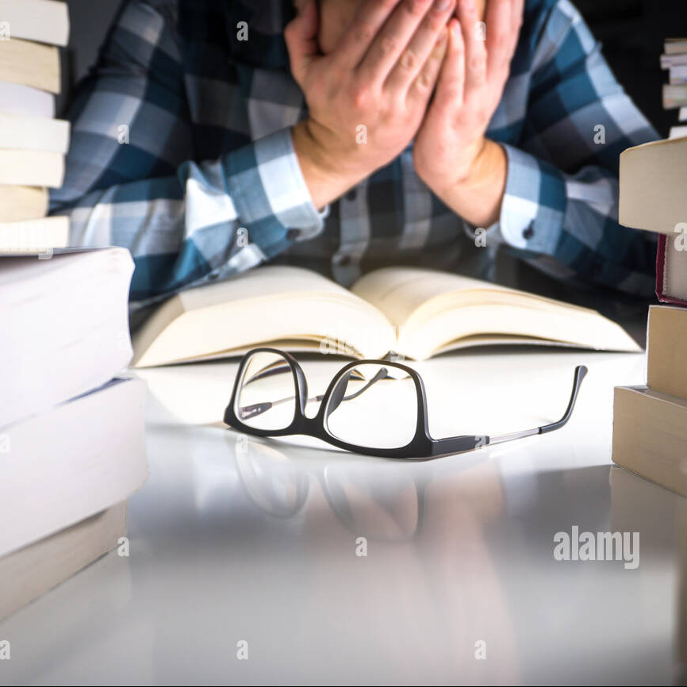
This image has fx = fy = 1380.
From this vantage point, how far off is the spot at <38, 76>?
(A) 3285 millimeters
(B) 858 millimeters
(C) 439 millimeters
(D) 1679 millimeters
Answer: (B)
Which of the black eyeglass frame and the shirt cuff at <272, 192> is at the greater distance from the camera?
(A) the shirt cuff
(B) the black eyeglass frame
Answer: (A)
how far away is the eyeglasses from the camera in this shot
(A) 741 millimeters
(B) 408 millimeters
Answer: (A)
